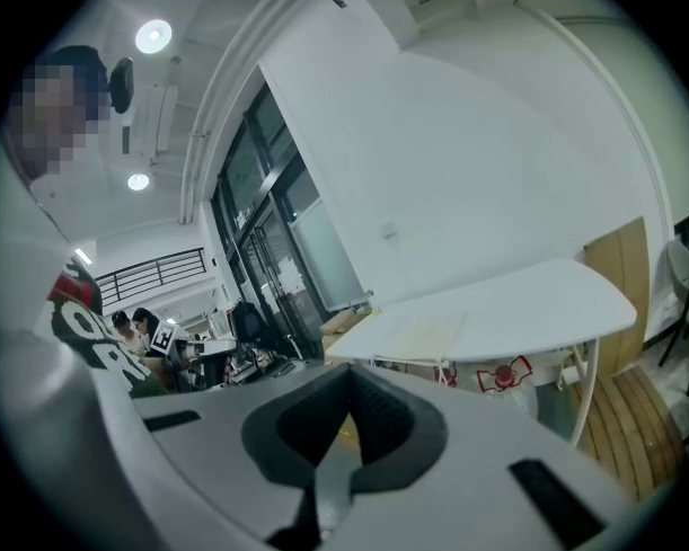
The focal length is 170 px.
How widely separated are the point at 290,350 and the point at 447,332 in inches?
130.49

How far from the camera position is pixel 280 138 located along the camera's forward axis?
7.126 feet

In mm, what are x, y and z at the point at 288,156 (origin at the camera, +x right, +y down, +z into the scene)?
(-700, -1464, 1808)

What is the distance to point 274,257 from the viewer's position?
2633 mm

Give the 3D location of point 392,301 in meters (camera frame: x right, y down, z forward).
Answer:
(0.364, 0.195, 1.236)

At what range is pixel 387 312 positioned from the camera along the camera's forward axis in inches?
42.03

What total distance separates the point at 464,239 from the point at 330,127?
131.3cm

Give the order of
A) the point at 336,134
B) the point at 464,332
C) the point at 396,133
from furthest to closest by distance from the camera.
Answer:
the point at 336,134 > the point at 396,133 > the point at 464,332

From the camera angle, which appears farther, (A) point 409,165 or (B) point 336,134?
(B) point 336,134

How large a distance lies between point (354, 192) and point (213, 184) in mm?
4548

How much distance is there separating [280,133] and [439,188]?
265.8 centimetres

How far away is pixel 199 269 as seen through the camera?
4297 mm

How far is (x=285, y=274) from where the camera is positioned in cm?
253.9

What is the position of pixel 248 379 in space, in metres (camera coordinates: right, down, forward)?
(-1.882, 1.990, 2.752)

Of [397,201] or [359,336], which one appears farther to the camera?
[397,201]

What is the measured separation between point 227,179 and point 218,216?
104.8 cm

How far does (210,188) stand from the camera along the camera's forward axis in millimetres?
3592

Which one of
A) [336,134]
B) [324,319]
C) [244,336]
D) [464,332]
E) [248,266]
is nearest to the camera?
[464,332]

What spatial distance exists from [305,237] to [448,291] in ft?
5.79

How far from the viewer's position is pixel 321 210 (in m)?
1.85

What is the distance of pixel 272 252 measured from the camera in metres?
2.65

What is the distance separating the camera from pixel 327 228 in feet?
6.13
